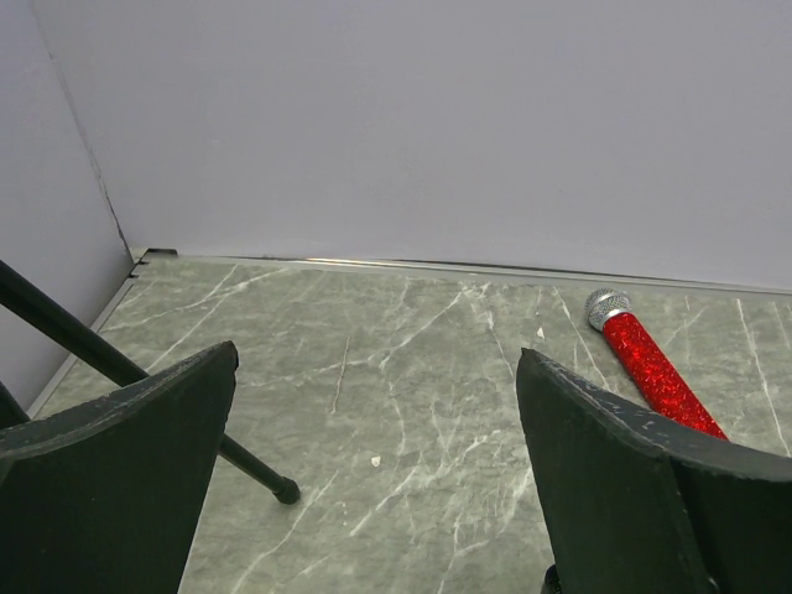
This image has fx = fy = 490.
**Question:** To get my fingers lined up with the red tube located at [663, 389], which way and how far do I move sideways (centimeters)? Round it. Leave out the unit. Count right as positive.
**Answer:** 27

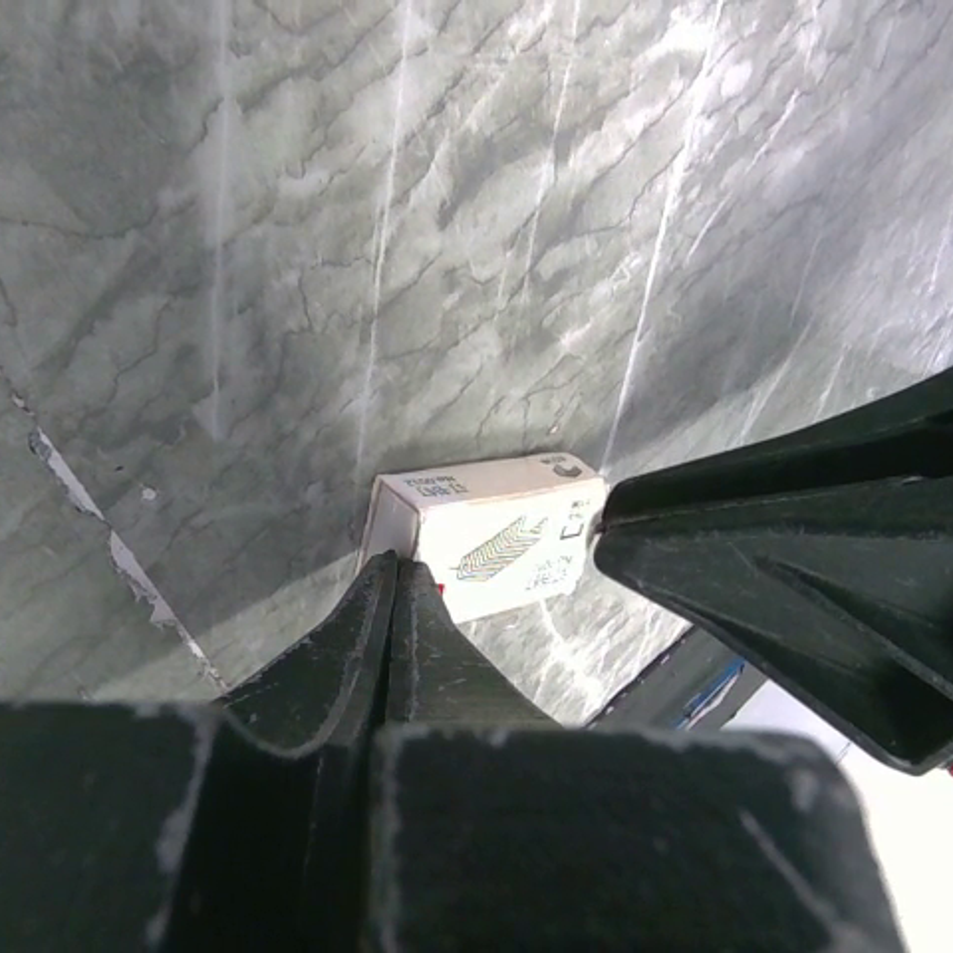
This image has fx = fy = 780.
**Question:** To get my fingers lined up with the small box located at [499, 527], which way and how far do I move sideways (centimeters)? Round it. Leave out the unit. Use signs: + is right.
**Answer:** 2

